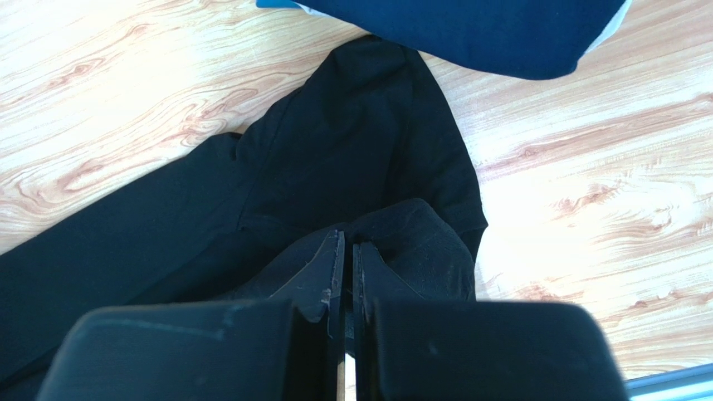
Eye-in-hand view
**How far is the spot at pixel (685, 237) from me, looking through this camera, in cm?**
roughly 30.8 cm

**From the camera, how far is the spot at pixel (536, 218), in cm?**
roughly 31.1 cm

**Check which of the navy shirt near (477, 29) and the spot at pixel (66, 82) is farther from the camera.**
the spot at pixel (66, 82)

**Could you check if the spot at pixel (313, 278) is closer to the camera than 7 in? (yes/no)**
yes

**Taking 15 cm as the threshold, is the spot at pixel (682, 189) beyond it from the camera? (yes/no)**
yes

